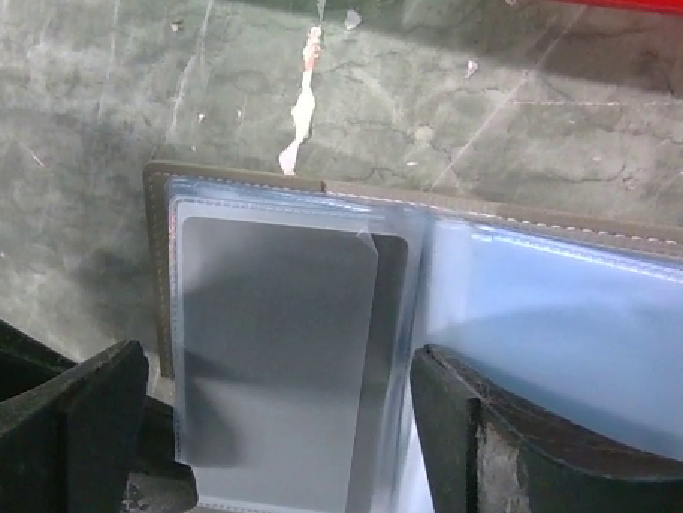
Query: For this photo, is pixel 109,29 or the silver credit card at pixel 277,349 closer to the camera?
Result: the silver credit card at pixel 277,349
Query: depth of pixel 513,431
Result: 87 mm
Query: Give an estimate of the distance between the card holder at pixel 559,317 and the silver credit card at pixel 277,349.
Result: 65 mm
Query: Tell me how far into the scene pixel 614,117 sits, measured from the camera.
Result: 122 mm
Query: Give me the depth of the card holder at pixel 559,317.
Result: 125 mm
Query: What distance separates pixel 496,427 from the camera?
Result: 90 mm
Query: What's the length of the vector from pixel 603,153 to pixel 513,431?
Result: 66 mm
